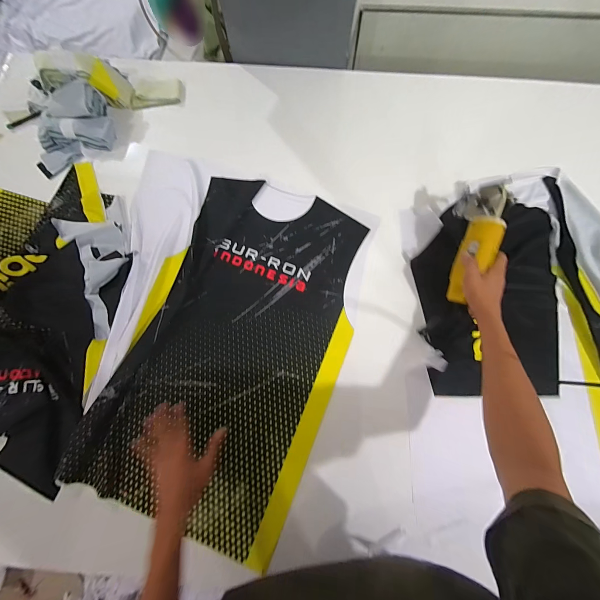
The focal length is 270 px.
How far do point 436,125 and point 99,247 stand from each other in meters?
0.910

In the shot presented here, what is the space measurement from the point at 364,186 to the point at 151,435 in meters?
0.744

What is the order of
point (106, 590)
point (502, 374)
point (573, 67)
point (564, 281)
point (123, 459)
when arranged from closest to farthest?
point (502, 374) < point (123, 459) < point (564, 281) < point (573, 67) < point (106, 590)

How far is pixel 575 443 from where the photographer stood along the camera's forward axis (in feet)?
1.816

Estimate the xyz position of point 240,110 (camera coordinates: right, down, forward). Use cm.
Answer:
(-16.4, -52.5, 75.3)

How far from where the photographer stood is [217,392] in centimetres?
57.7

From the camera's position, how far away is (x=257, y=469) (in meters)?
0.547

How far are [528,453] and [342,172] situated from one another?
659mm

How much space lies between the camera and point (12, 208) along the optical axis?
0.680 metres

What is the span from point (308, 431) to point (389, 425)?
169 millimetres

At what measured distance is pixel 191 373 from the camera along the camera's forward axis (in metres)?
0.585

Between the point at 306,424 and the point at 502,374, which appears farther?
the point at 306,424

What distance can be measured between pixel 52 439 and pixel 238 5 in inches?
42.79

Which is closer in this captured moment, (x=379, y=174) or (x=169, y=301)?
(x=169, y=301)

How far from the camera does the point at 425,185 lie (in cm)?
68.9

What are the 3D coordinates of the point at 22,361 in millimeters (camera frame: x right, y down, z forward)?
(-612, 135, 601)

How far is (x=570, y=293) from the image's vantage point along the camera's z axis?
0.604 m

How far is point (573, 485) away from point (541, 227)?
1.818 ft

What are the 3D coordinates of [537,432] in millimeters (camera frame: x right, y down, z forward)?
(328, 182, 375)

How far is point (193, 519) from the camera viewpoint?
529 millimetres

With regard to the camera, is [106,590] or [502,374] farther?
[106,590]

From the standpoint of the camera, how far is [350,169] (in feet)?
2.312

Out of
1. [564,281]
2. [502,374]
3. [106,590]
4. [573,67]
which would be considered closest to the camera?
[502,374]
